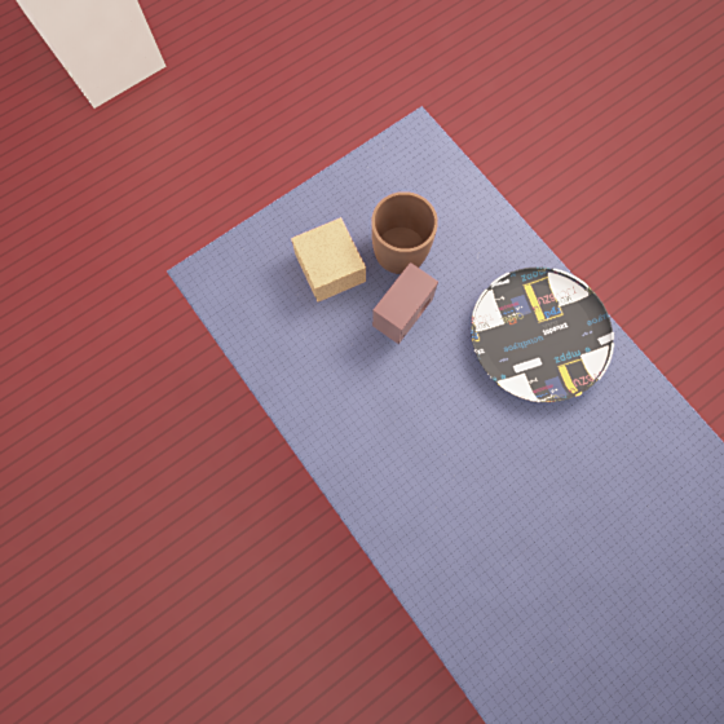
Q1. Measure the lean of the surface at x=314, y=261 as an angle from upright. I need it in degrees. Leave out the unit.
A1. 90

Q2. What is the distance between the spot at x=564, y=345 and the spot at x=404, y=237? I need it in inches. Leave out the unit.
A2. 11.5

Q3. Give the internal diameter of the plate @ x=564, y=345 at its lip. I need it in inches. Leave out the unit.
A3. 8.0

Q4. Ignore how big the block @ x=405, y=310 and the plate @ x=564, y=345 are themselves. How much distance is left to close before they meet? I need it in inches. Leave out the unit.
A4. 2.5

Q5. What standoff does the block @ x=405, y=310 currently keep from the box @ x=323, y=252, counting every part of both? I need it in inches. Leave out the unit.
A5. 2.0

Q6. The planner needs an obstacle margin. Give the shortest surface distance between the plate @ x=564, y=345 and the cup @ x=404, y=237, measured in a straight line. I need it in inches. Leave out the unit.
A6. 3.9

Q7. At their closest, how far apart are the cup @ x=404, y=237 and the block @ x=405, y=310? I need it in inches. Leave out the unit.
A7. 0.3

